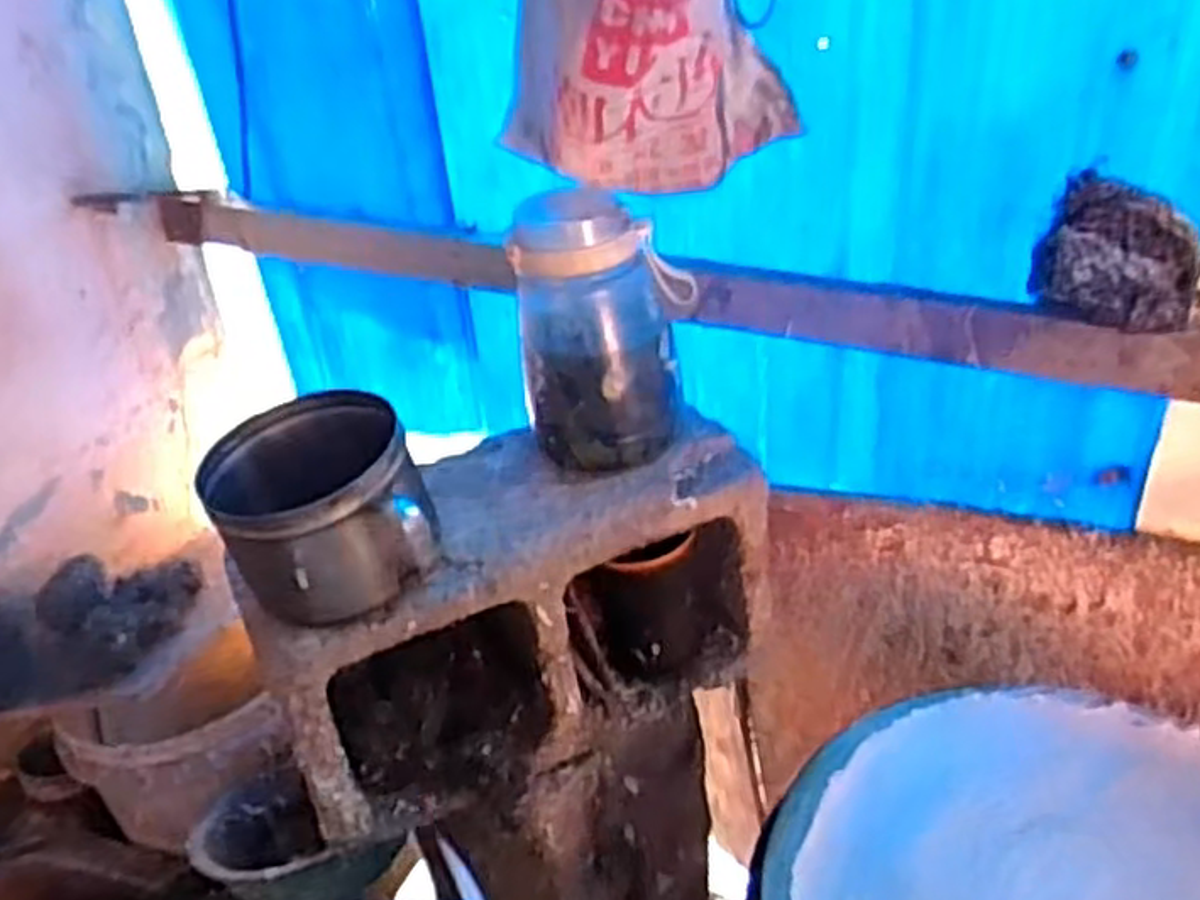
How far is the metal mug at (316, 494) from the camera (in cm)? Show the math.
Opposite edges: (275, 406), (379, 611)
Real size ≈ 15.1 cm
Apparent size = √((379 − 275)² + (611 − 406)²) = 230 px
Focal length ≈ 1100 px
Depth = focal length × real size ÷ apparent size = 1100 × 15.1 ÷ 230 = 72.2 cm
